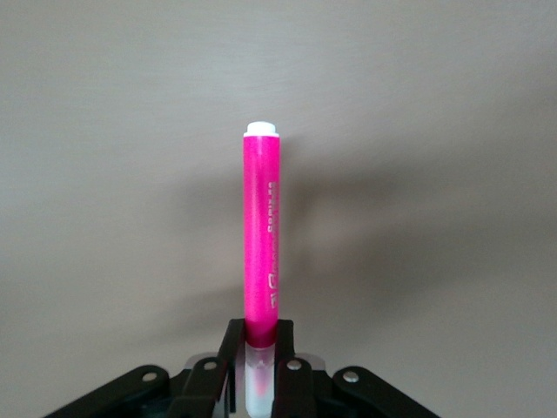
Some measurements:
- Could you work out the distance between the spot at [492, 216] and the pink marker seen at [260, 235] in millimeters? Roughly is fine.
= 144
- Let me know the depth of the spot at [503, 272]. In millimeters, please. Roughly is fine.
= 206
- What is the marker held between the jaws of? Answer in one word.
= Gripper
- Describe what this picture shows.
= A black gripper holds a bright pink marker with a white end and a translucent cap in front of a plain grey surface with blurry shadows.
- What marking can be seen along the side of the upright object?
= It has pale lettering running lengthwise along its side.
